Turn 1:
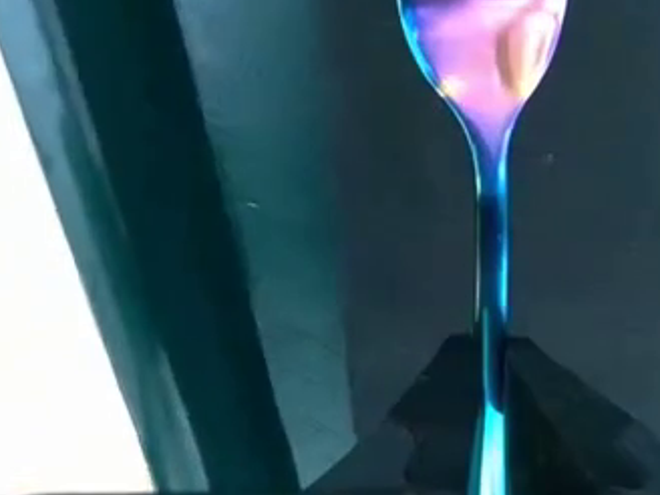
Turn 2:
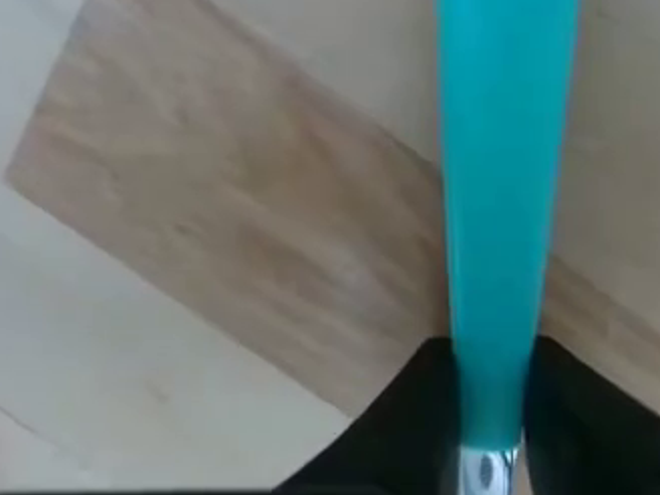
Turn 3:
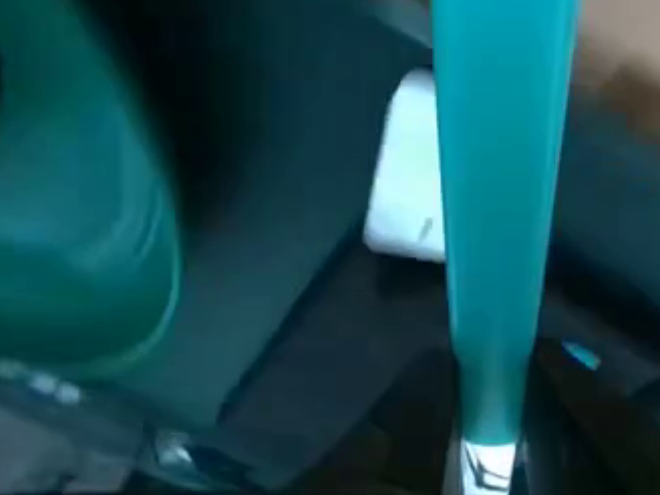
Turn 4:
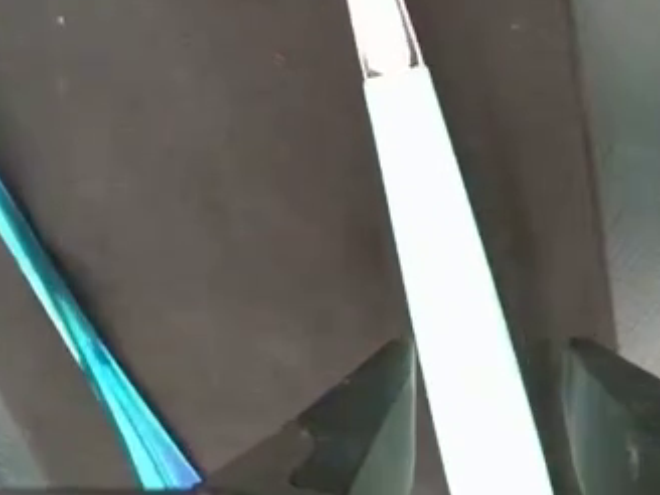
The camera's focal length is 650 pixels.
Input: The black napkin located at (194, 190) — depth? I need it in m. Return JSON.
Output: {"value_m": 0.123}
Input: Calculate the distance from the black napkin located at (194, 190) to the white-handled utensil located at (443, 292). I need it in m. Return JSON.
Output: {"value_m": 0.049}
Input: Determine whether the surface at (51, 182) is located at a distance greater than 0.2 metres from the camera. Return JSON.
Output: {"value": false}
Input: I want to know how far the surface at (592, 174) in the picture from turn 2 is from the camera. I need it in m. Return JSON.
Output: {"value_m": 0.095}
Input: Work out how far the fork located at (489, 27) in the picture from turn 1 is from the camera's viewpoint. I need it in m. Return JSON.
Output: {"value_m": 0.093}
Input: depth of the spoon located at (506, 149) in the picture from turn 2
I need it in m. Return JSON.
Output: {"value_m": 0.082}
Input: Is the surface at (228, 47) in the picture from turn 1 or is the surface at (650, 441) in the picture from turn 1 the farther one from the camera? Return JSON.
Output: {"value": "surface at (228, 47) in the picture from turn 1"}
